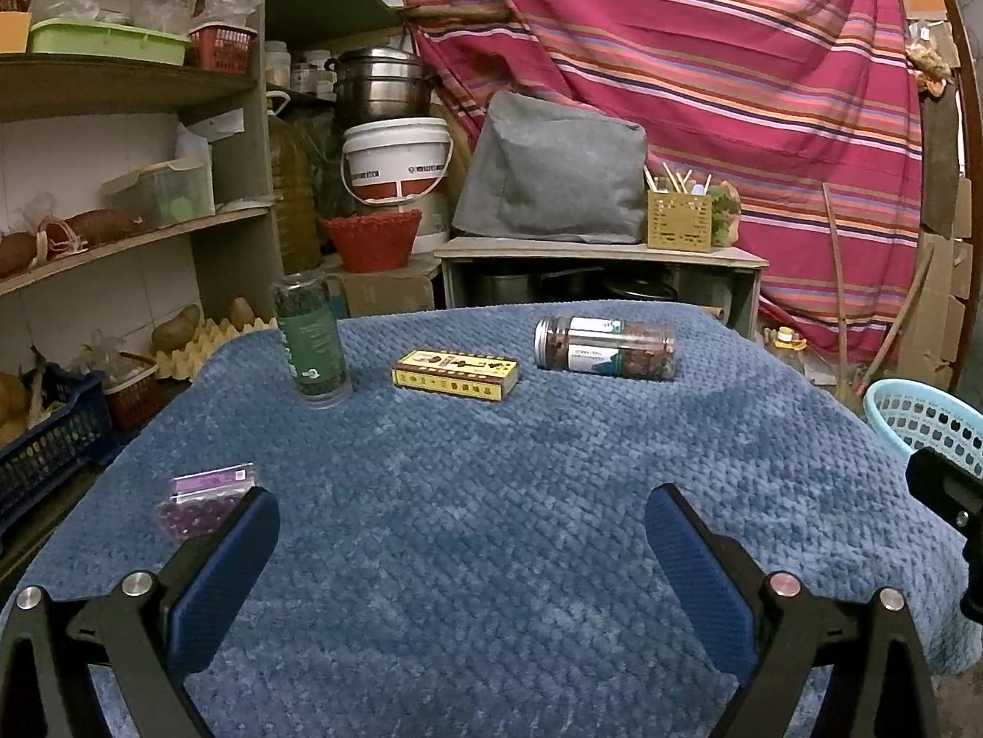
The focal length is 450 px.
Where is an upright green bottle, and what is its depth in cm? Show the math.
Location: (310, 350)
Endpoints: (284, 344), (338, 331)
Size in the image = sqrt((338 - 284)^2 + (344 - 331)^2) = 56 px
Real size ≈ 5.4 cm
Depth = focal length * real size / size in the image = 450 * 5.4 / 56 = 43.4 cm
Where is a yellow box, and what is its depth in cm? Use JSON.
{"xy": [455, 376], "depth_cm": 43.8}
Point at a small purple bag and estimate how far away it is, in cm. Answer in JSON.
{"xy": [202, 501], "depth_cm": 28.5}
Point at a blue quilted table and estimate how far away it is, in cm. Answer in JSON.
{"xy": [496, 527], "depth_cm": 26.8}
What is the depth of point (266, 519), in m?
0.098
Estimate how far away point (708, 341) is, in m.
0.512
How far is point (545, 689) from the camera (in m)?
0.161
